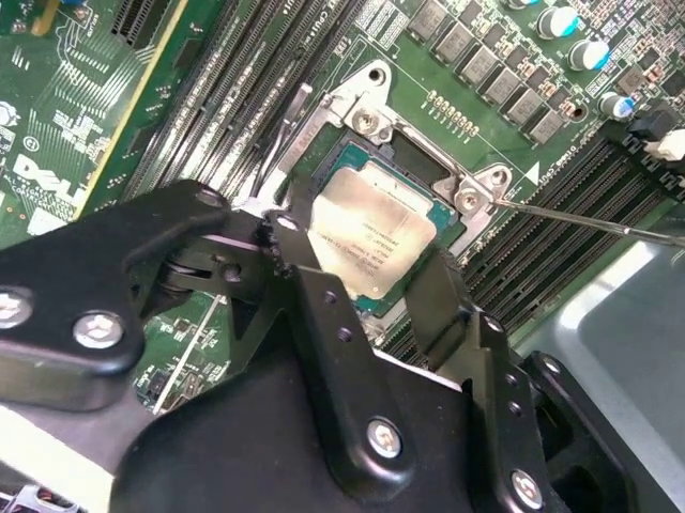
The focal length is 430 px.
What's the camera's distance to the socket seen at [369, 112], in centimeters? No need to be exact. roughly 14 cm
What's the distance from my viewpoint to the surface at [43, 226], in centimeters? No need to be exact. roughly 16 cm
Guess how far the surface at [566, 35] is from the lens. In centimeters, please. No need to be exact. roughly 13 cm
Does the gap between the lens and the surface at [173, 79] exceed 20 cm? no
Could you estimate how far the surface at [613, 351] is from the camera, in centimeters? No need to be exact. roughly 16 cm
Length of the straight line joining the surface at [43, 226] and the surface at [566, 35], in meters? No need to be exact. roughly 0.19 m
